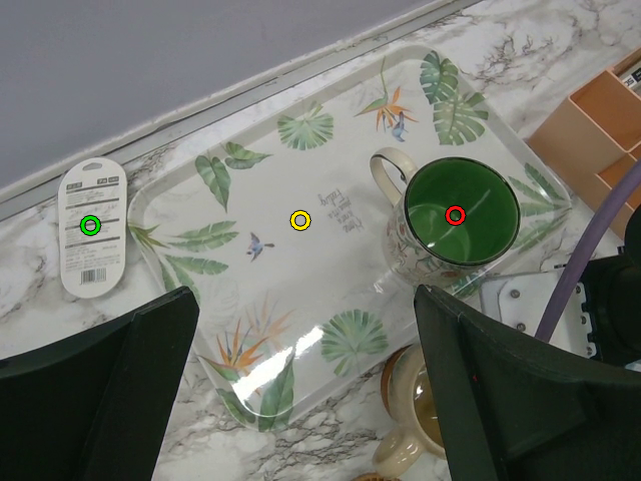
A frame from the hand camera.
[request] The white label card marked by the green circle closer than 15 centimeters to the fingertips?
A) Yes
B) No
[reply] B) No
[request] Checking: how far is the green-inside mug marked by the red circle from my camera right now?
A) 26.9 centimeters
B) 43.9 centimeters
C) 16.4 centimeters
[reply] B) 43.9 centimeters
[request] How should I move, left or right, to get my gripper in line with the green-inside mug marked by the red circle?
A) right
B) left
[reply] A) right
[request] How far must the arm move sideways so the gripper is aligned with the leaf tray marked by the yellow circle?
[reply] left 1.7 centimeters
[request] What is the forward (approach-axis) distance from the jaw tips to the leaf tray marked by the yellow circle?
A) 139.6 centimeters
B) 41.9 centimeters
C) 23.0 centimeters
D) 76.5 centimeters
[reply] C) 23.0 centimeters
